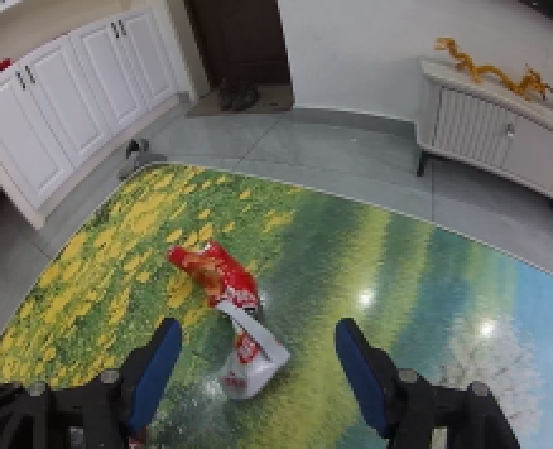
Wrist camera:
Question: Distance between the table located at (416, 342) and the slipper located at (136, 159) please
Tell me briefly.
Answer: Somewhere around 142.1 centimetres.

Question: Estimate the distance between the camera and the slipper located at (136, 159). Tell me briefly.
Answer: 123.1 centimetres, roughly.

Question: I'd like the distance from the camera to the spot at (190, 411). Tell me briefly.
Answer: Maybe 11.8 centimetres.

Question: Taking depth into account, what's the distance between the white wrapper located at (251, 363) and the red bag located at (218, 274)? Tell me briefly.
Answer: 5.3 centimetres or so.

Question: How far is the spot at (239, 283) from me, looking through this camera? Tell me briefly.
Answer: Somewhere near 14.5 centimetres.

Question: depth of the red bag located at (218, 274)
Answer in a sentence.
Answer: That's 14.5 centimetres.

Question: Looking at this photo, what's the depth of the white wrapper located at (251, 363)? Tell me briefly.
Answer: Somewhere near 11.1 centimetres.

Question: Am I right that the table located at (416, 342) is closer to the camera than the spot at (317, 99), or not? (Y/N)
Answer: Y

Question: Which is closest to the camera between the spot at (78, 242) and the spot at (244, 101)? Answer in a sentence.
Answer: I'd say the spot at (78, 242).

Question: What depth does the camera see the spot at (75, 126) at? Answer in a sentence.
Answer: The spot at (75, 126) sits about 122.1 centimetres away.

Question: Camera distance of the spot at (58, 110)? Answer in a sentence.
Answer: The depth is 108.1 centimetres.

